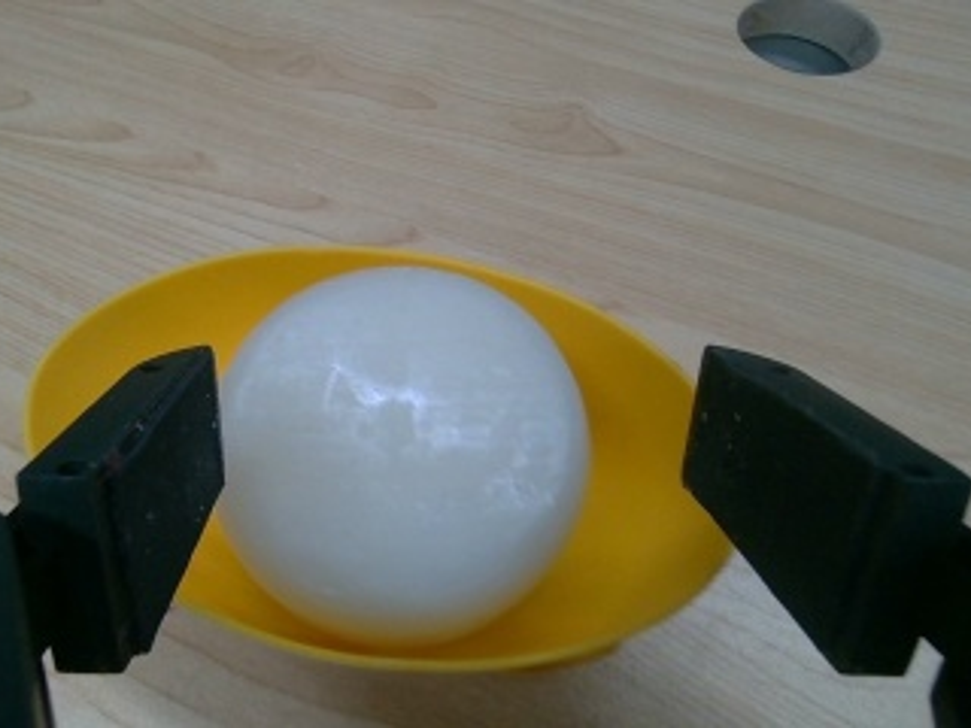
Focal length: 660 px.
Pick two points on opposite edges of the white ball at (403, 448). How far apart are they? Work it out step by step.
Actual size ≈ 6.5 cm
Endpoints: (399, 645), (408, 269)
Size in the image = √((408 - 399)² + (645 - 269)²) = 376 px
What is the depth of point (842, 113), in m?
0.226
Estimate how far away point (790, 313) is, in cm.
18.6
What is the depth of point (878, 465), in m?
0.066
